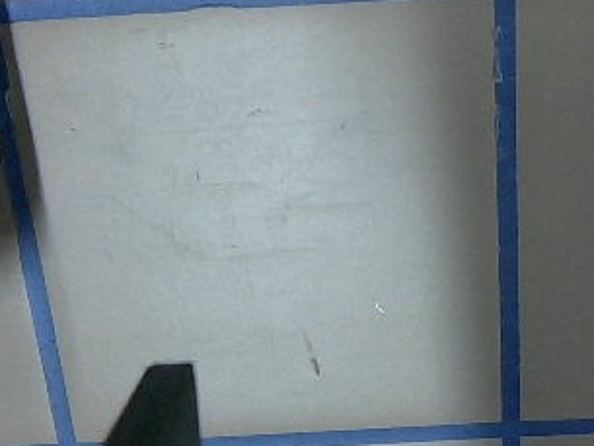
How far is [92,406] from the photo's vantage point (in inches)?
19.73

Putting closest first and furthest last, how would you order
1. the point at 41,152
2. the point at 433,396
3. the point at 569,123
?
the point at 569,123 → the point at 41,152 → the point at 433,396

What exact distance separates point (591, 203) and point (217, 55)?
0.628 feet

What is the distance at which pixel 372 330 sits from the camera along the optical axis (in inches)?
18.44

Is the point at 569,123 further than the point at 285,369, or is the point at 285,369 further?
the point at 285,369

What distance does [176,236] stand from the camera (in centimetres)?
45.9

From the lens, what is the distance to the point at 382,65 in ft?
1.363

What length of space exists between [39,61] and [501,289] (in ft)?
0.807

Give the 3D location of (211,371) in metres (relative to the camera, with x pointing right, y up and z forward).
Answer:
(-0.043, -0.076, 0.487)

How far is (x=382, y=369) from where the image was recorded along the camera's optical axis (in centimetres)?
47.6

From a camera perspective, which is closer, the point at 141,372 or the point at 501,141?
the point at 501,141

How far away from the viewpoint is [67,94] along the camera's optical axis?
1.432ft

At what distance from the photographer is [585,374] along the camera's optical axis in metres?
0.466

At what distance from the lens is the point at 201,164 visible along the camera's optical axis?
443 mm

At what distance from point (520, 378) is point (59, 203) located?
0.248m

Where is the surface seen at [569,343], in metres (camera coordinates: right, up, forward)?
(0.140, -0.062, 0.460)

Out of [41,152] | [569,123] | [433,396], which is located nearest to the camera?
[569,123]

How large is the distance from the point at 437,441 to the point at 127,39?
26.0 cm

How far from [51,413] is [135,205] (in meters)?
0.130

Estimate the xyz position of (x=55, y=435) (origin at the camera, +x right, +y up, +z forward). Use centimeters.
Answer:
(-12.7, -11.2, 51.0)

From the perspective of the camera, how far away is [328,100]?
0.424 m

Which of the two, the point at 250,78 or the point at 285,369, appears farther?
the point at 285,369

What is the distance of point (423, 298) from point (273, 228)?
0.273 ft
